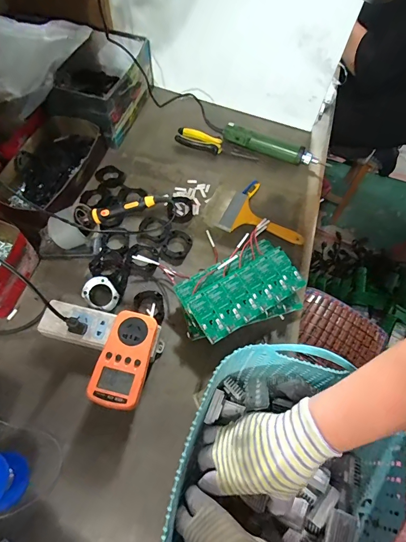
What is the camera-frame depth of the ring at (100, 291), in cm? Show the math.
Edge pixels: (88, 279), (113, 310)
Real size across the line of sight ≈ 6.3 cm
Apparent size = √((113 - 88)² + (310 - 279)²) = 40 px
Focal length ≈ 330 px
Depth = focal length × real size / apparent size = 330 × 6.3 / 40 = 52.0 cm
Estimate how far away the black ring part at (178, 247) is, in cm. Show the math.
Edge pixels: (183, 231), (166, 261)
Real size across the line of sight ≈ 6.4 cm
Apparent size = √((183 - 166)² + (261 - 231)²) = 34 px
Depth = focal length × real size / apparent size = 330 × 6.4 / 34 = 62.1 cm
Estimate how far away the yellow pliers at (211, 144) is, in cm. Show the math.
Edge pixels: (175, 135), (258, 159)
Real size across the line of sight ≈ 19.0 cm
Apparent size = √((258 - 175)² + (159 - 135)²) = 86 px
Depth = focal length × real size / apparent size = 330 × 19.0 / 86 = 72.9 cm
